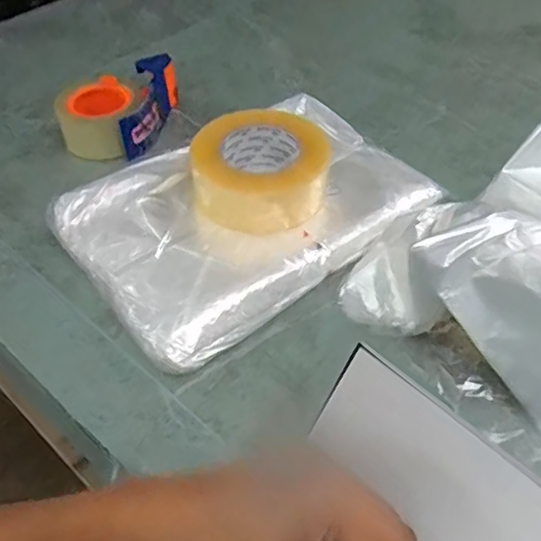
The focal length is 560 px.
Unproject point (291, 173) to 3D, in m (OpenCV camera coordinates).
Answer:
(0.020, -0.092, 0.534)

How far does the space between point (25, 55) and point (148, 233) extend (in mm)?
630

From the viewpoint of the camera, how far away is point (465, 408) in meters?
0.45

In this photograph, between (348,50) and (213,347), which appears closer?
(213,347)

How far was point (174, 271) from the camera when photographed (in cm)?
50.0

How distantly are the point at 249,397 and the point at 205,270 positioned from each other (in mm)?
118

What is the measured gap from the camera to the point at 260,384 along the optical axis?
46.4 cm

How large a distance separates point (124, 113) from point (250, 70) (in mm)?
278

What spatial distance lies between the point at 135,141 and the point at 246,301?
0.28 metres

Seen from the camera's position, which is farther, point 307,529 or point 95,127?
point 95,127

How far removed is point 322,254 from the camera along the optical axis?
52.0 cm

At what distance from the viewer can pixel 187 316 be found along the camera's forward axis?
0.47 m

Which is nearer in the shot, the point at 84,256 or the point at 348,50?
the point at 84,256

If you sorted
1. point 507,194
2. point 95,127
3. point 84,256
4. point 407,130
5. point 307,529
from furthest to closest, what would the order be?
point 407,130
point 95,127
point 84,256
point 507,194
point 307,529

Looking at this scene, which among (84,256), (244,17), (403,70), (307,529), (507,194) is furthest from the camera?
(244,17)

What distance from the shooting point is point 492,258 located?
40.8 centimetres

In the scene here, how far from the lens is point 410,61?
2.771ft

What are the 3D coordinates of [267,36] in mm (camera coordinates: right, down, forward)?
(-5, -386, 929)

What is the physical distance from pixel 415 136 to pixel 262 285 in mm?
348

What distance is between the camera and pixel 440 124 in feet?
2.41

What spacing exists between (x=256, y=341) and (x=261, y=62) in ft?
1.77

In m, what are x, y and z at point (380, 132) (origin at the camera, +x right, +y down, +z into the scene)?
(0.139, -0.175, 0.715)

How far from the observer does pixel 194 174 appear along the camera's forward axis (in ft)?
1.84
